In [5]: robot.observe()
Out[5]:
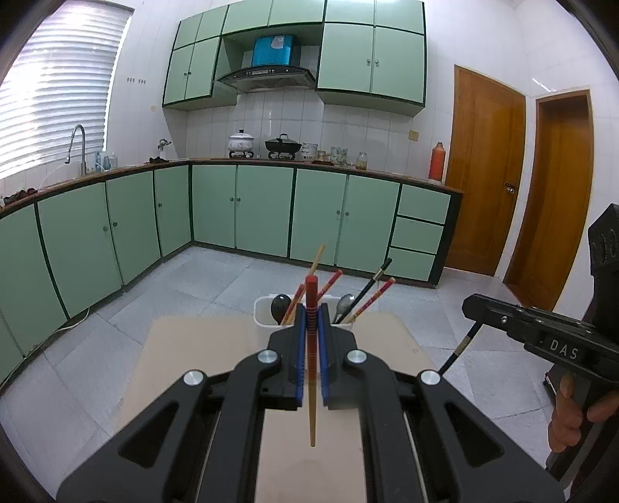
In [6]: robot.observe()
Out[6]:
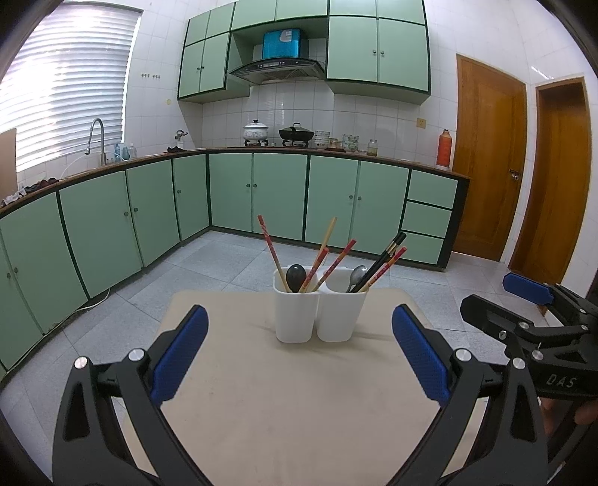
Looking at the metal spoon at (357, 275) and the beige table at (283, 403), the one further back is the metal spoon.
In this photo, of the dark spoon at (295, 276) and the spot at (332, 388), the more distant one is the dark spoon at (295, 276).
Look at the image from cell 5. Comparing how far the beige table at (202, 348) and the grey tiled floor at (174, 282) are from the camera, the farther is the grey tiled floor.
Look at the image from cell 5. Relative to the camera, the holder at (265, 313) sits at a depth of 0.4 m.
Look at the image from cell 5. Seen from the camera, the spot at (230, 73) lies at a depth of 1.4 m.
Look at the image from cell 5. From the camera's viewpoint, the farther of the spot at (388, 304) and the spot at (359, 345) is the spot at (388, 304).
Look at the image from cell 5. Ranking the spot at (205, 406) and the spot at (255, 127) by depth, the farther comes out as the spot at (255, 127).
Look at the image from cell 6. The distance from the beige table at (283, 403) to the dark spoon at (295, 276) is 0.2 m.
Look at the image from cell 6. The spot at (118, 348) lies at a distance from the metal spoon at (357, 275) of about 1.2 m.
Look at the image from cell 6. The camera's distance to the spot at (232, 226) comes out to 2.1 m.
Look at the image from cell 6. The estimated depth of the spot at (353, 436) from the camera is 0.2 m.
